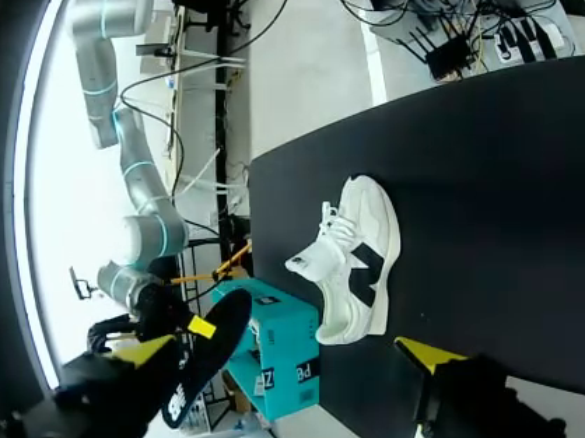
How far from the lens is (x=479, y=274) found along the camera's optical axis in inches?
13.22

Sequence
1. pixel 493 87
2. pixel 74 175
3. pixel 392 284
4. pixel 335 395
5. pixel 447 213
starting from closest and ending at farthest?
pixel 493 87
pixel 447 213
pixel 392 284
pixel 335 395
pixel 74 175

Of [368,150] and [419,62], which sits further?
[419,62]

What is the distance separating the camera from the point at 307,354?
25.81 inches

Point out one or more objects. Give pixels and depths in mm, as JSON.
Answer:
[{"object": "insole", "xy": [202, 356], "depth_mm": 394}, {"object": "shoe", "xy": [357, 262], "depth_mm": 453}, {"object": "mat", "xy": [526, 191], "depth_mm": 272}, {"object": "shoebox", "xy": [282, 346], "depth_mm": 620}]

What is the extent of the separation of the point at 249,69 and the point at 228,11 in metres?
0.961

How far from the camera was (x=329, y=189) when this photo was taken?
61.8 cm

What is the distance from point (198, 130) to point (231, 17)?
1501mm

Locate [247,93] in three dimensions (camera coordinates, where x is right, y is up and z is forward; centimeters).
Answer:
(-46.5, 133.1, 288.0)

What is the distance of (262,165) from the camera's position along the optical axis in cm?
90.2

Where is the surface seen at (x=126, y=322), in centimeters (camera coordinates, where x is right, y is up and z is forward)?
(-159.6, -97.7, 238.5)

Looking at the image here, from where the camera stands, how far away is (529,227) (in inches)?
10.66

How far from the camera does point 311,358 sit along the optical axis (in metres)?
0.662

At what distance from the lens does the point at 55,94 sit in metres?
2.366

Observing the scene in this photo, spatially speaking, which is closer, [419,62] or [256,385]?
[256,385]

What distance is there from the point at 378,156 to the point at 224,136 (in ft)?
10.851

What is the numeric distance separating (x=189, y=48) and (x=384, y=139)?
364.8 centimetres

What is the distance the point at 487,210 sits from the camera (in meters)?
0.324
